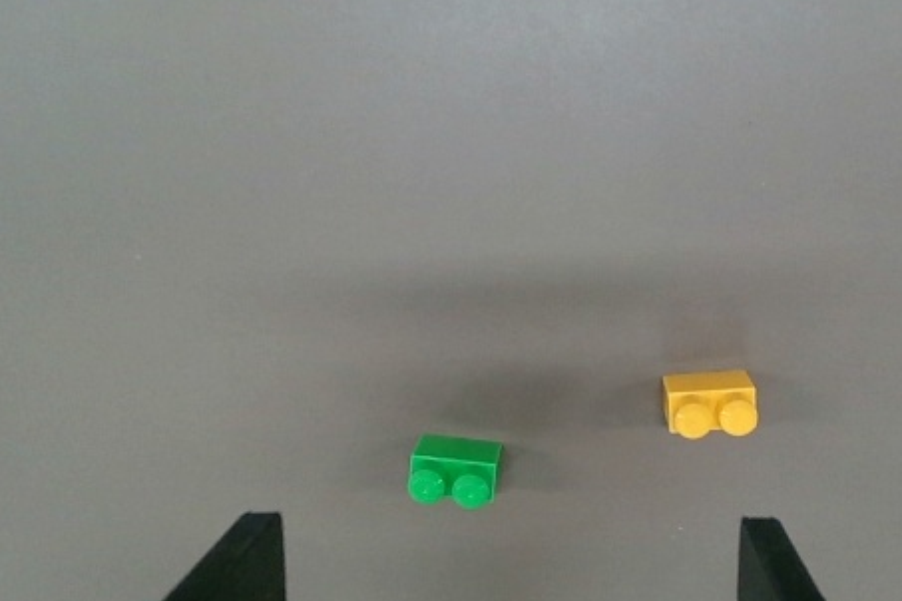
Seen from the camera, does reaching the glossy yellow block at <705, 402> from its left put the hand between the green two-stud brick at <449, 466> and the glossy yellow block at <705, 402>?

yes

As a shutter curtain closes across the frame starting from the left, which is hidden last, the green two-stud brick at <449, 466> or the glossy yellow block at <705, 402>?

the glossy yellow block

